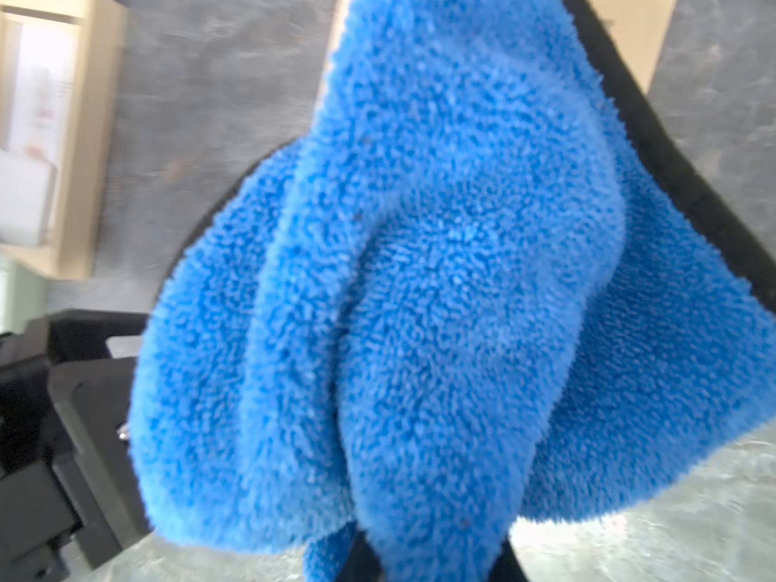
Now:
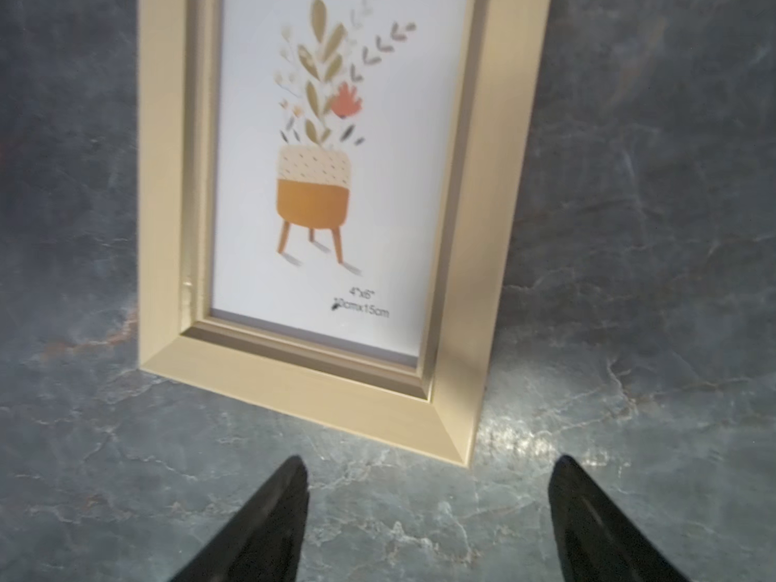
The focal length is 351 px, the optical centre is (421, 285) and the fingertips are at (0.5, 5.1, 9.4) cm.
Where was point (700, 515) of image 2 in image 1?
[717, 556]
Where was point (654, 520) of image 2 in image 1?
[675, 553]
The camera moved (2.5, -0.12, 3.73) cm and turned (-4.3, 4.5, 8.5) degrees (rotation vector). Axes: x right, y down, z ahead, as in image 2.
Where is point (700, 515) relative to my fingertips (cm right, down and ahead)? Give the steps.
Match in image 1: (717, 556)
Lens distortion: small, but non-square pixels can throw off triangulation
Depth by eye ≈ 12.4 cm
Right of the camera ≈ 9.9 cm
Down from the camera ≈ 7.6 cm
From the fingertips = (right, down, depth) - fingertips = (9.9, 7.6, 12.4) - (0.5, 5.1, 9.4) = (9.4, 2.5, 3.0) cm
Is that point where the fingertips would close? no
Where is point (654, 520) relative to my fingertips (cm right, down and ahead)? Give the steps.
Match in image 1: (675, 553)
Lens distortion: small
Corrected for the turn = (675, 553) rotated by (4.3, -4.5, -8.5) degrees = (655, 467)
Disparity in y = 467 - 520 = -53 px
Pixels from centre = 467 - 285 = 182 px
Depth = (focal length · move down - pixels from centre · move ahead) / disparity = (351 · (-0.12) - 182 · 3.73) / (-53) = (-42.12 - 678.86) / (-53) = -720.98 / (-53) = 13.6 cm
Right of the camera ≈ 9.0 cm
Down from the camera ≈ 8.5 cm
From the fingertips = (right, down, depth) - fingertips = (9.0, 8.5, 13.6) - (0.5, 5.1, 9.4) = (8.5, 3.4, 4.2) cm
Is that point where the fingertips would close? no
